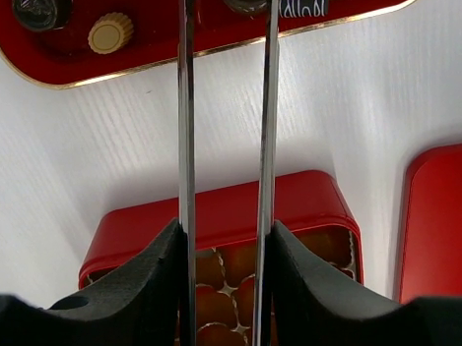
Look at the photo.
- The small tan cup is fixed in place; which horizontal direction should the dark round be shifted to reach it?
= right
- Toward the dark round, does the box @ [213, 212] need to move up or down in the image?
= up
- I need the box @ [213, 212] at the small tan cup. Do I move it left or right in the picture?
= left
- To end up at the box @ [213, 212], should the dark striped bar be nudged left or right?
= left
- Toward the small tan cup, does the box @ [213, 212] need to move up or down in the image?
= up
